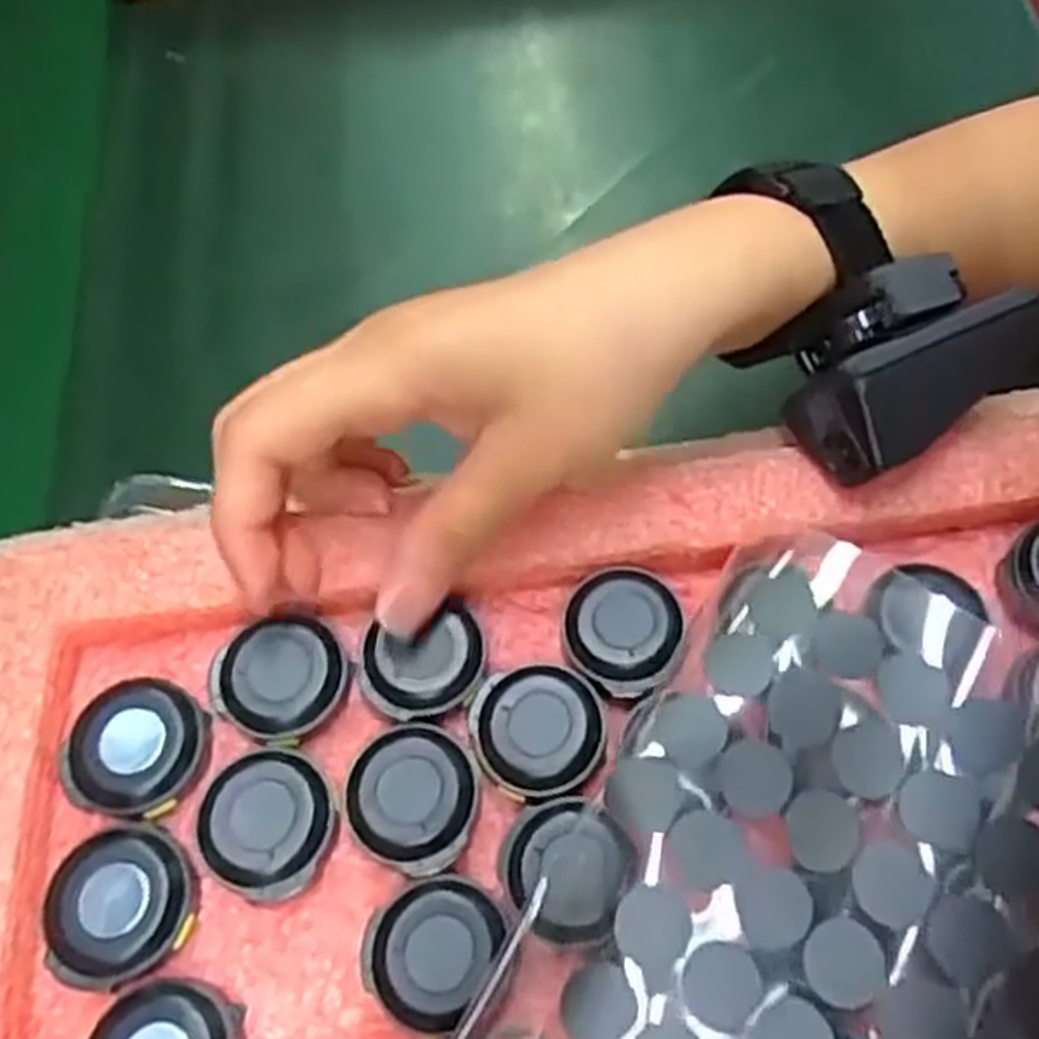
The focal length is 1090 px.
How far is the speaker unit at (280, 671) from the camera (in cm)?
25.2
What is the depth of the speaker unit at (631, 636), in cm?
25.9
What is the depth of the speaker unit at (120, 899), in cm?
22.9
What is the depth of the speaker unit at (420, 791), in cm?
23.9
